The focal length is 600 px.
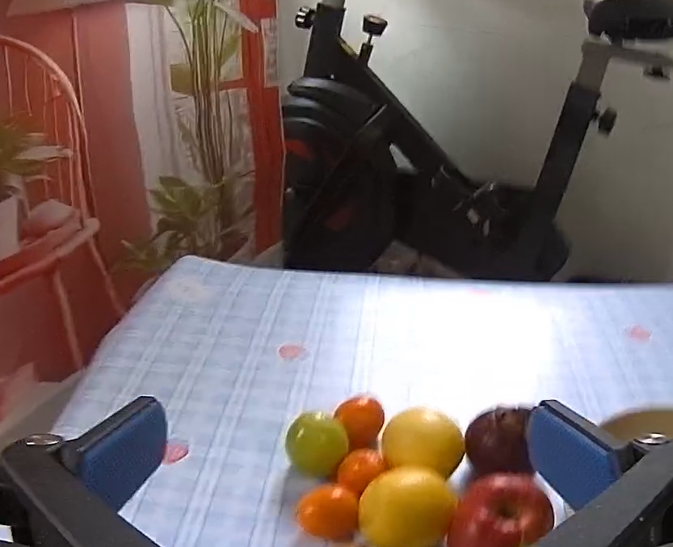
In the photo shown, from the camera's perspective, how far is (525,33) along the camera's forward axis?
4.267ft

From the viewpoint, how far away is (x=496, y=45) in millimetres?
1353

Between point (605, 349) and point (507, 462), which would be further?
point (605, 349)

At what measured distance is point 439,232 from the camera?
1344 millimetres

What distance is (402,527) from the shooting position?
1.126 ft

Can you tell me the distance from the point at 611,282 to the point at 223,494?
1304 millimetres

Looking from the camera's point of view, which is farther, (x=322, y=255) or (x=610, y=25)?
(x=322, y=255)

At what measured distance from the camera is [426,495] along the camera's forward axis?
35.1 centimetres

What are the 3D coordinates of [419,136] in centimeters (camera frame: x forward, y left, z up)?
(125.8, -17.7, 29.3)

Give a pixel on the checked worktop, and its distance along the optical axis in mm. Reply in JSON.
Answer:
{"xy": [438, 338], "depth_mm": 587}

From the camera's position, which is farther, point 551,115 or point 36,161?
point 551,115

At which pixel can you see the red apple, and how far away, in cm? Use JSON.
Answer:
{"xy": [500, 519], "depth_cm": 32.2}

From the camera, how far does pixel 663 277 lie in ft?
4.493

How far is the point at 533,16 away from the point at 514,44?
87 millimetres

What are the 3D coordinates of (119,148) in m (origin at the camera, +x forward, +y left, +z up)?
(0.961, 0.367, 0.211)

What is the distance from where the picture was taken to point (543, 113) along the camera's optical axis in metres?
1.367

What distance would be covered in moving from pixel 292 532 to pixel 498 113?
1263mm

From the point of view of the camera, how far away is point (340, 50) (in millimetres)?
1267

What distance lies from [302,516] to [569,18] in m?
1.267

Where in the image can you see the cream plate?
(672, 431)
